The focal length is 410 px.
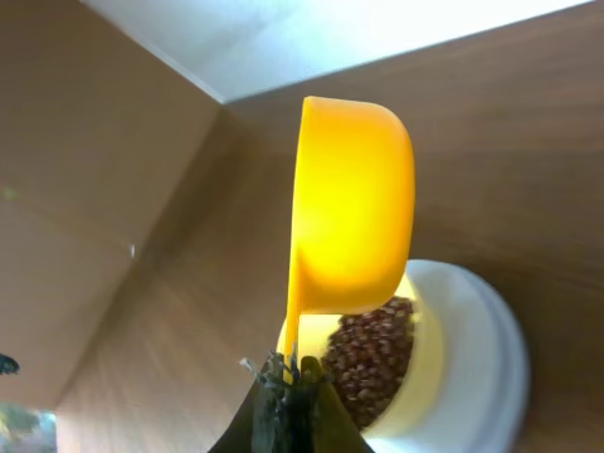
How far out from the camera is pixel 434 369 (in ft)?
0.764

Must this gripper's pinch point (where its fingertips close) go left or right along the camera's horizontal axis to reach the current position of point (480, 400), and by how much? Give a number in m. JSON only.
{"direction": "right", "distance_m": 0.099}

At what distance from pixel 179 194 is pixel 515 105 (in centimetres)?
75.1

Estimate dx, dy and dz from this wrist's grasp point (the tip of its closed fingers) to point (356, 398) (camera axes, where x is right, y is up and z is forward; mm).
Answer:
(37, -78, 174)

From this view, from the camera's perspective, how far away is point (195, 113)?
3.230ft

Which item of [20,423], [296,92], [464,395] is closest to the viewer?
[464,395]

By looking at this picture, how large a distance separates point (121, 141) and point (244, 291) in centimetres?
56.8

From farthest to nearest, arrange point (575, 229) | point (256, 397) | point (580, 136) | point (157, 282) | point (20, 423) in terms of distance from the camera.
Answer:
1. point (20, 423)
2. point (157, 282)
3. point (580, 136)
4. point (575, 229)
5. point (256, 397)

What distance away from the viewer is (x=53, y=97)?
830 millimetres

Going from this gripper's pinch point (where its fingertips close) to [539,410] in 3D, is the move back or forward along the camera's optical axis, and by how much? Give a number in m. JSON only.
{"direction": "forward", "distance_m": 0.140}

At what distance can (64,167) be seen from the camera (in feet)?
2.802

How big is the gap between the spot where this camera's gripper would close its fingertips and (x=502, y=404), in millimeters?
185

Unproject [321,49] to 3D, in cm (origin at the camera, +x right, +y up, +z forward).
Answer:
(2.9, 26.2, 60.3)

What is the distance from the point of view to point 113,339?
2.658ft

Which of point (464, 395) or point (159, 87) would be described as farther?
point (159, 87)

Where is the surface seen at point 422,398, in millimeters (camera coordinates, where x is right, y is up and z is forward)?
(67, -96, 229)

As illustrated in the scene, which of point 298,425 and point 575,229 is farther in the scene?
point 575,229

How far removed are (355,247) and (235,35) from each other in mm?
682

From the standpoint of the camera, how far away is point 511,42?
0.387 m

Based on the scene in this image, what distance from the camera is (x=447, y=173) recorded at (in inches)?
14.60

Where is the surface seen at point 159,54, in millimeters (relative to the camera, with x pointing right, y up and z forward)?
(-322, 387, 911)

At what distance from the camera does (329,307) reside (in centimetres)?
10.0

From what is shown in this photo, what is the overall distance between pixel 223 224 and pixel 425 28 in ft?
1.352

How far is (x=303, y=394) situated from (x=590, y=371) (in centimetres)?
22.5

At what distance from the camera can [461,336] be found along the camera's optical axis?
0.808 ft

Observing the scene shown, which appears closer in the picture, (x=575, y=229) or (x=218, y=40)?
(x=575, y=229)

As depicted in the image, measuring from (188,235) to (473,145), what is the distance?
0.560m
